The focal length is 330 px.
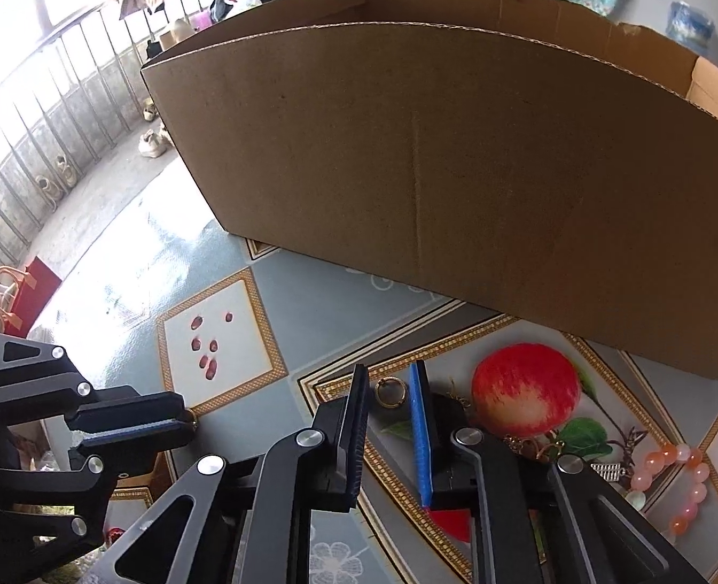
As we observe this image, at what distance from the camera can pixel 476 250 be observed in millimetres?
123

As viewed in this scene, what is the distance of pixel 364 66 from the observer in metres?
0.075

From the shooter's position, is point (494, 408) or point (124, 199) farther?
point (124, 199)

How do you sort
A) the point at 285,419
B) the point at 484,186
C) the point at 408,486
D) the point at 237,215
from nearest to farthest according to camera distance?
the point at 484,186
the point at 408,486
the point at 285,419
the point at 237,215

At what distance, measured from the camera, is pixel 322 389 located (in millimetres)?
152

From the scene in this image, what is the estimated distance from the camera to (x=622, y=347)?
0.124m

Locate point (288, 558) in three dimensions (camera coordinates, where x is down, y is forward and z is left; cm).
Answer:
(4.6, 4.3, 1.4)

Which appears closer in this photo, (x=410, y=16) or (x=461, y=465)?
(x=461, y=465)

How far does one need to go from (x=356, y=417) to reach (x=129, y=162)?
75.74 inches

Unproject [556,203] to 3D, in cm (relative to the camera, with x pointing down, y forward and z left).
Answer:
(-2.7, 8.4, -5.9)

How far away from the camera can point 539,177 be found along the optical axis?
0.262 feet

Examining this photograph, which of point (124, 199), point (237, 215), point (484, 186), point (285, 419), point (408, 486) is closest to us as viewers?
point (484, 186)

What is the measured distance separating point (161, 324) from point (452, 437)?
0.639 feet

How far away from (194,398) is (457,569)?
0.513ft

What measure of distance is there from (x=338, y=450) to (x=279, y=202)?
0.121 m

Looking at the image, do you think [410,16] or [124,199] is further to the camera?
[124,199]

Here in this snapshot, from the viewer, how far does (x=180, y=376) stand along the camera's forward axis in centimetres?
17.0

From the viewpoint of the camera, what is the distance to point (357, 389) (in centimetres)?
10.5

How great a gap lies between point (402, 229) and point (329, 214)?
0.036m

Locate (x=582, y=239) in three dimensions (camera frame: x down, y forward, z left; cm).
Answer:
(-1.8, 9.0, -7.3)

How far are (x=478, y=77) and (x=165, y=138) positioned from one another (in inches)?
65.74

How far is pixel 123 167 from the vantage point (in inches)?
52.81

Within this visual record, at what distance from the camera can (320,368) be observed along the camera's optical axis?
0.518 feet
